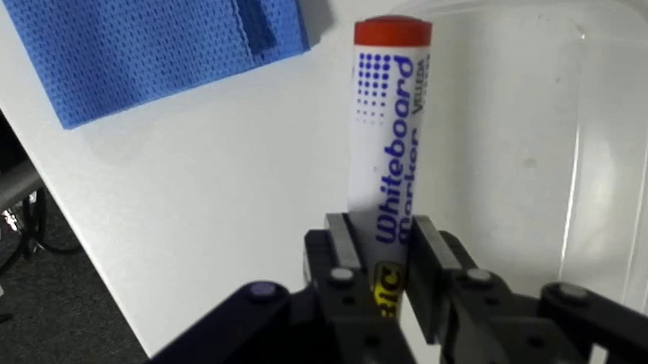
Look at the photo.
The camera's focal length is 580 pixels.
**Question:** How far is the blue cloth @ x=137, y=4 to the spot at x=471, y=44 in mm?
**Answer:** Best guess: 152 millimeters.

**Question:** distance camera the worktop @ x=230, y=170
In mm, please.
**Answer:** 295 millimeters.

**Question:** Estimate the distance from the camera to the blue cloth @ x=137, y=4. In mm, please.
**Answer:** 260 millimeters from the camera.

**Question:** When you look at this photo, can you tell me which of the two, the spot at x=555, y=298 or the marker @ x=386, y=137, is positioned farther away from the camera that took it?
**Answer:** The marker @ x=386, y=137 is further away.

